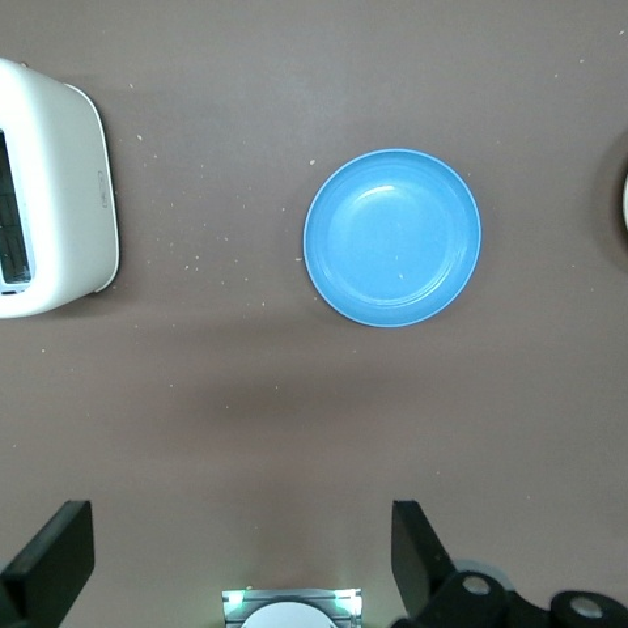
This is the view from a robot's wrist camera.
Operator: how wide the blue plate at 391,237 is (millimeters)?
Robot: Looks like 199 mm.
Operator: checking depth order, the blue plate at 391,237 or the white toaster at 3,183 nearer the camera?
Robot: The white toaster is nearer the lens.
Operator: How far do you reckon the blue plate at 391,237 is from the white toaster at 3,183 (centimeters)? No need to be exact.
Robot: Approximately 40 cm.
